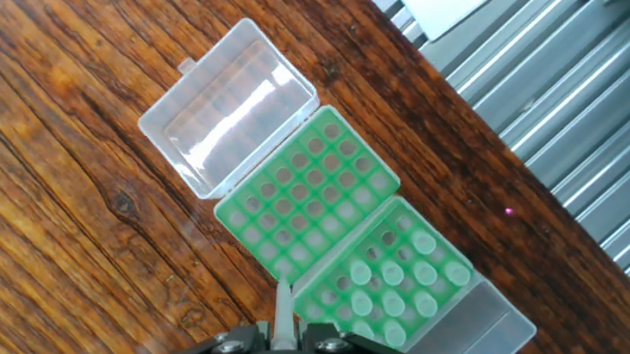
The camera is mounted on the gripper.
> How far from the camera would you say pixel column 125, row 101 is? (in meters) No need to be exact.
The depth is 0.53m.
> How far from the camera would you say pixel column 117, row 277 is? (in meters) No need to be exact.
The depth is 0.55m.
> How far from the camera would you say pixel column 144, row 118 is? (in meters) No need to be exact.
The depth is 0.43m.
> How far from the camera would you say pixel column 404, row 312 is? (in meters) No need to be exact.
The depth is 0.41m.
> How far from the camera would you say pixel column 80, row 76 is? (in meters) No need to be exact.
The depth is 0.52m.
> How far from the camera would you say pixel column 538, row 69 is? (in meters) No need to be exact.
The depth is 0.54m.
